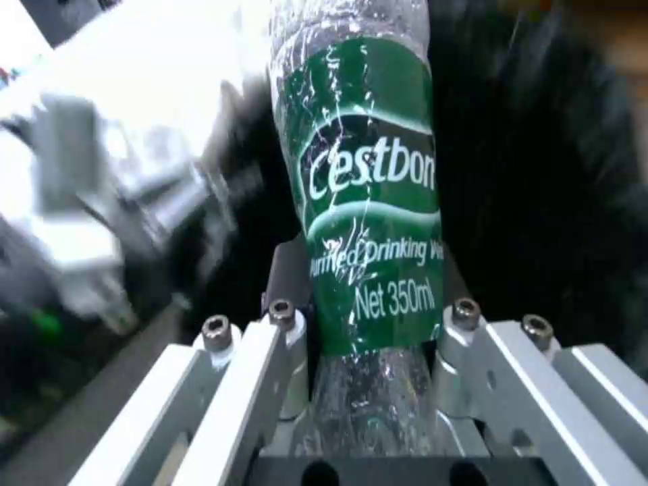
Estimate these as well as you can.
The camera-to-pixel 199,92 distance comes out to 545 millimeters.
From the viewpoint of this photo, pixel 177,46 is 526 millimeters away.
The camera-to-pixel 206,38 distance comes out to 543 millimeters.
